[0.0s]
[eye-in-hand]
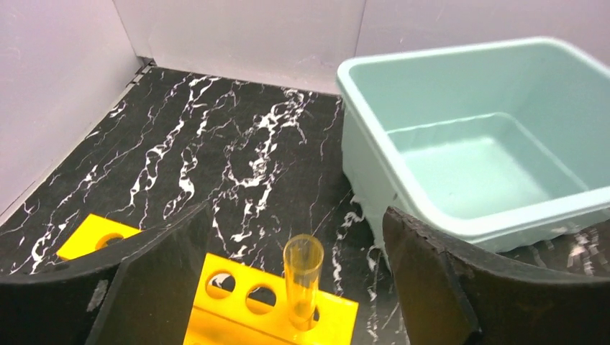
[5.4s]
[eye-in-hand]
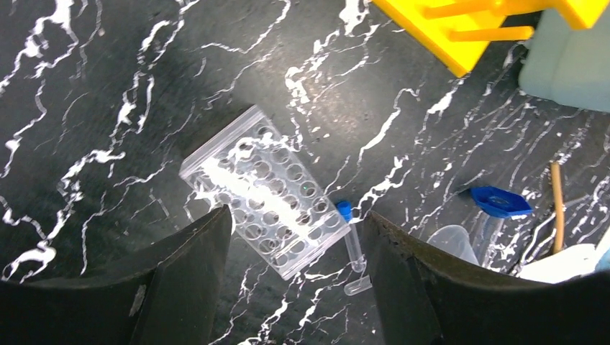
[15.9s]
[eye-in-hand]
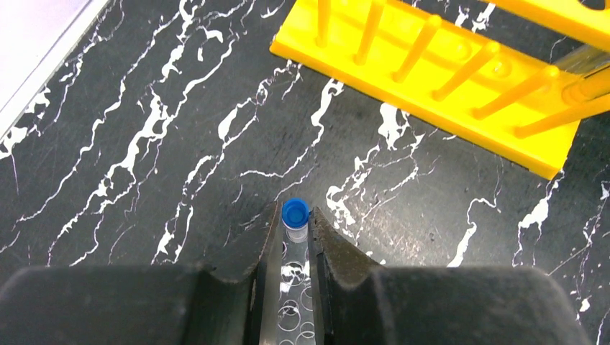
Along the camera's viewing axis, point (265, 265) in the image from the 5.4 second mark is thirty-one centimetres out.
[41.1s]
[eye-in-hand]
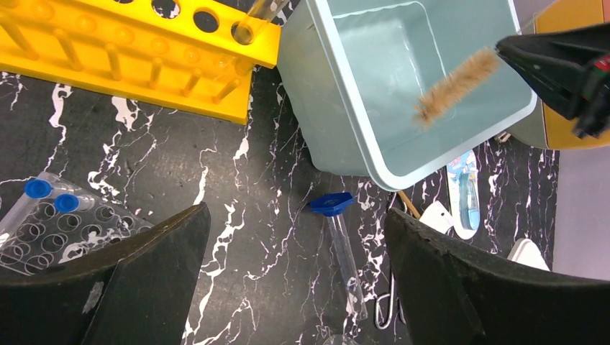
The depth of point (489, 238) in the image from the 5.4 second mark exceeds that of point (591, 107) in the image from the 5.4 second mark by thirteen centimetres.
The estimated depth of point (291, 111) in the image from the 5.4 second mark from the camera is twenty-six centimetres.
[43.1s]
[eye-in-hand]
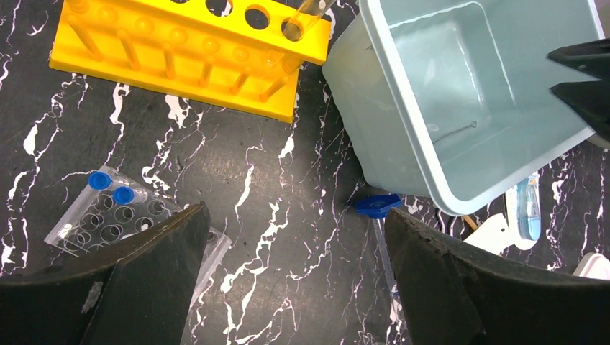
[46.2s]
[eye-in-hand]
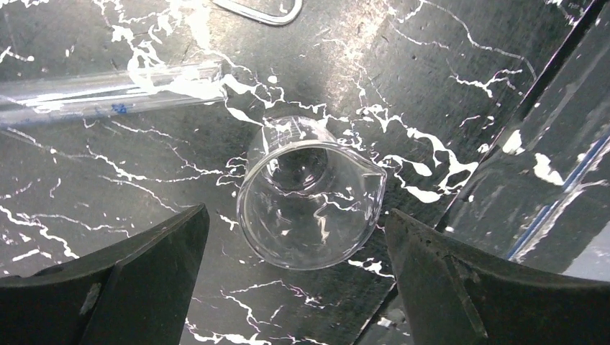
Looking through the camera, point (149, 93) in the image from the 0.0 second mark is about fifty-one centimetres away.
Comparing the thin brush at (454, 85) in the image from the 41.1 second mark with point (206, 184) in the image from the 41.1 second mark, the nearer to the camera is the thin brush at (454, 85) in the image from the 41.1 second mark.
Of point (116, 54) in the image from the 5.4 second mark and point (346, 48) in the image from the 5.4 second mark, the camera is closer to point (116, 54) in the image from the 5.4 second mark.
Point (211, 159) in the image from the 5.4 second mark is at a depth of twenty-five centimetres.
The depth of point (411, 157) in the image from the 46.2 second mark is twenty centimetres.
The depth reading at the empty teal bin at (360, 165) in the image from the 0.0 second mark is thirty-three centimetres.
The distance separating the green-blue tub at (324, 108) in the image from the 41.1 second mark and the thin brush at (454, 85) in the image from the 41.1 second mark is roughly twelve centimetres.
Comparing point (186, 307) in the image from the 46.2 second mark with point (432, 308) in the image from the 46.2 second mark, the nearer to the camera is point (432, 308) in the image from the 46.2 second mark.
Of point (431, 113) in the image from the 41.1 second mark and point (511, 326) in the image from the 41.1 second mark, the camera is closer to point (511, 326) in the image from the 41.1 second mark.
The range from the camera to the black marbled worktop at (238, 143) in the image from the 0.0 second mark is forty-four centimetres.
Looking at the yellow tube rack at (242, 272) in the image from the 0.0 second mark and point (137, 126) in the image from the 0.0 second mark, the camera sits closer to the yellow tube rack at (242, 272) in the image from the 0.0 second mark.
